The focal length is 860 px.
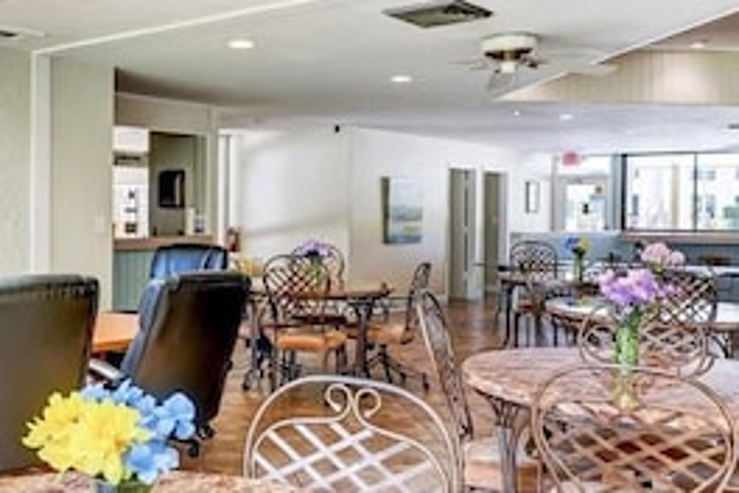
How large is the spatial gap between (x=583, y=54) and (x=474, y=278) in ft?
23.8

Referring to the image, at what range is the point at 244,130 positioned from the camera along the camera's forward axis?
11.0m

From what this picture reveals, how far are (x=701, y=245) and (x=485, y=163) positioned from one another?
3132mm

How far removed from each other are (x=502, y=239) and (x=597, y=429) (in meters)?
11.8

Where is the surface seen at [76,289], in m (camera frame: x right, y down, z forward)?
(-0.99, 0.15, 2.76)

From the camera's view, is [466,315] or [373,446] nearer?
[373,446]

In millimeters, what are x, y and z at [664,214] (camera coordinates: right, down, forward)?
(4233, -500, 13586)

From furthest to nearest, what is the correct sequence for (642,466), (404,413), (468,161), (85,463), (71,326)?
(468,161) > (404,413) > (71,326) > (642,466) > (85,463)

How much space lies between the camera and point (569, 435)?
92.6 inches

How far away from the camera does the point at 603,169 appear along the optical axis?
14624 millimetres

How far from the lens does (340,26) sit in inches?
195

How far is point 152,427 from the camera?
1127 millimetres

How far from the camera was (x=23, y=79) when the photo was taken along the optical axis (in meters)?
5.44

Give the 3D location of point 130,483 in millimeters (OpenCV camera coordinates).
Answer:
(-315, 309, 1090)

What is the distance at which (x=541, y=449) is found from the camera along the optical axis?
2282mm

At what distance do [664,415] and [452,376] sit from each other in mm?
874

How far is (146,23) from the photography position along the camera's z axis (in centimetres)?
471

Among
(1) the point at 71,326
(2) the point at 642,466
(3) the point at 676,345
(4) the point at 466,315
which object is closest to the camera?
(2) the point at 642,466

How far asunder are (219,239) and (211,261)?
6.05m

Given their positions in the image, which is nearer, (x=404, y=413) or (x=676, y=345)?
(x=676, y=345)

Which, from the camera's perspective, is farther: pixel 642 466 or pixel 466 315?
pixel 466 315

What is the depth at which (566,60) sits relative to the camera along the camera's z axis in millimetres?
6165

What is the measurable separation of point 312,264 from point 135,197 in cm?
478
